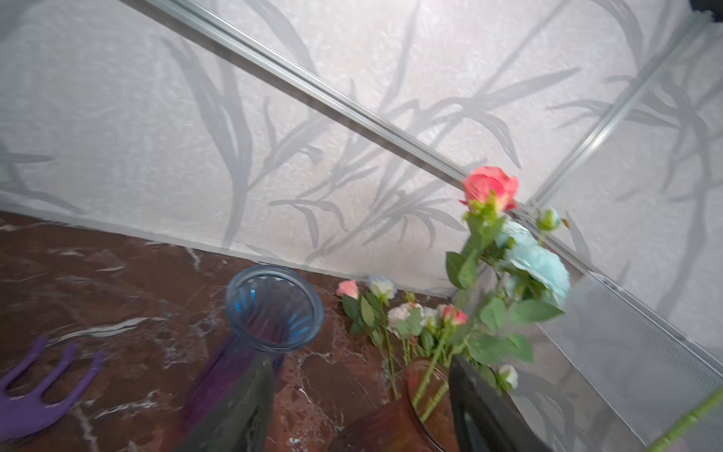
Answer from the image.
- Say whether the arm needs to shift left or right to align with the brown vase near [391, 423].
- right
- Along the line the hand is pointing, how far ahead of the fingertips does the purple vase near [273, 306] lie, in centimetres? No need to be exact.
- about 17 centimetres
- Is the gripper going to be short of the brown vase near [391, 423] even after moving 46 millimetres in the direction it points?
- yes
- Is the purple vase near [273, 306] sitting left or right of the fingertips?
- left
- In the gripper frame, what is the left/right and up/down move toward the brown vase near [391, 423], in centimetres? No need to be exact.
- right 4 centimetres, down 24 centimetres
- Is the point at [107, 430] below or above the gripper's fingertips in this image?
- below
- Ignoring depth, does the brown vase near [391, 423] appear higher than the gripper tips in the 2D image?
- no
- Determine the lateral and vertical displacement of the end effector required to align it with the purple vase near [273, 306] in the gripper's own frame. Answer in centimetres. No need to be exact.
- left 10 centimetres, down 13 centimetres
